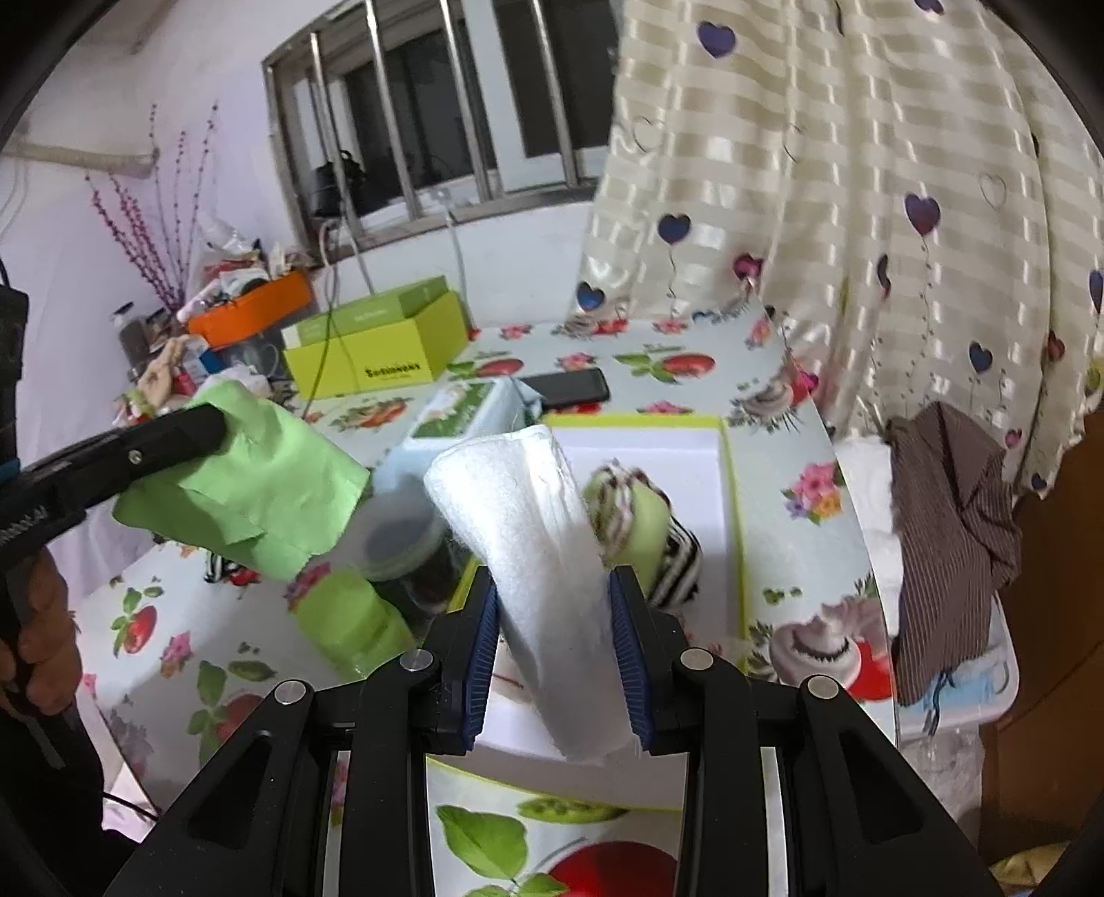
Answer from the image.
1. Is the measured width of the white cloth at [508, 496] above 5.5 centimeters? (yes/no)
no
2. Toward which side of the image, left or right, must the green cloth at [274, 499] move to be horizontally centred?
right
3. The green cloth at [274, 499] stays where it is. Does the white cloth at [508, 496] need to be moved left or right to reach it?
left
